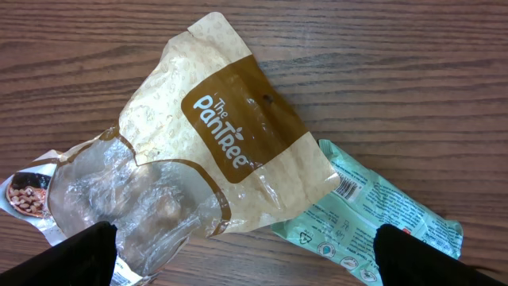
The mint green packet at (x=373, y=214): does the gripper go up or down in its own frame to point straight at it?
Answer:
down
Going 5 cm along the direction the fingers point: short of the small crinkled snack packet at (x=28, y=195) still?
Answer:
Yes
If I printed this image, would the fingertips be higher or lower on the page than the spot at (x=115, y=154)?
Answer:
Lower
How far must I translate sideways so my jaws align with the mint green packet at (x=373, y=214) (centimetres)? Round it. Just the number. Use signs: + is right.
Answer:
+9
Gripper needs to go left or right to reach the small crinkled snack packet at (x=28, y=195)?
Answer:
left
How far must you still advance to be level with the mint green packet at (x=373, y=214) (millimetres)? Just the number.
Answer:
71
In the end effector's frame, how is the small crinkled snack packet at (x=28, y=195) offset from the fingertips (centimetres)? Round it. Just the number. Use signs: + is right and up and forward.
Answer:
[-17, -5, +9]
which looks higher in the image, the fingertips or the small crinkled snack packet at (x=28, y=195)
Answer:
The small crinkled snack packet at (x=28, y=195)
